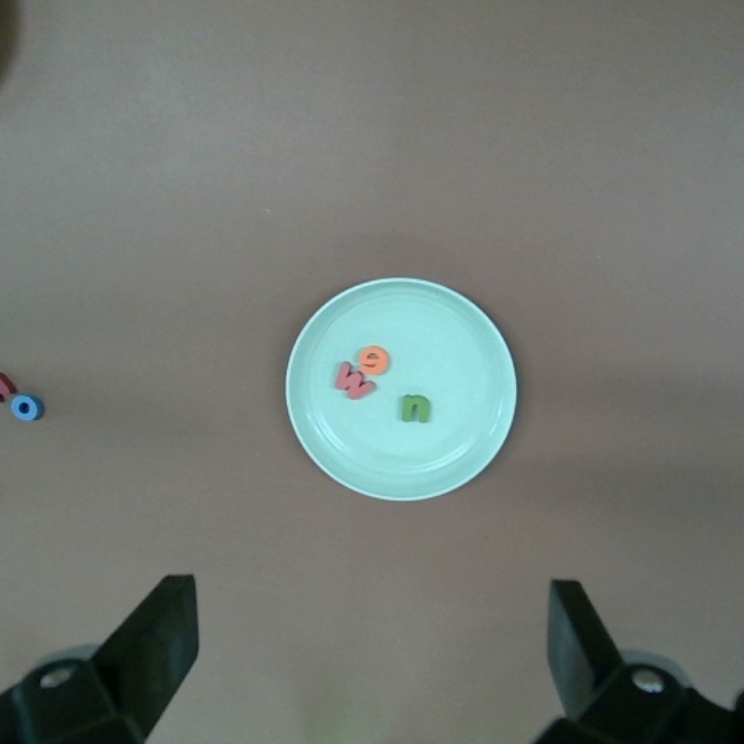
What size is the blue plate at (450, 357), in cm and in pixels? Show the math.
Physical size ≈ 19.9 cm
Edges: (285, 389), (515, 389)
Size in the image = 515 − 285 = 230 px
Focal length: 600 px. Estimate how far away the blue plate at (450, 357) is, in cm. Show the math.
Depth = focal length × physical size ÷ size in the image = 600 × 19.9 ÷ 230 = 51.9 cm
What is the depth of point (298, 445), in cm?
56.2
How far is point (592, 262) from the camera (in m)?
0.51
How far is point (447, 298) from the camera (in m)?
0.50
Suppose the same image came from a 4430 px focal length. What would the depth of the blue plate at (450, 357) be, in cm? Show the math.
Depth = focal length × physical size ÷ size in the image = 4430 × 19.9 ÷ 230 = 383.3 cm
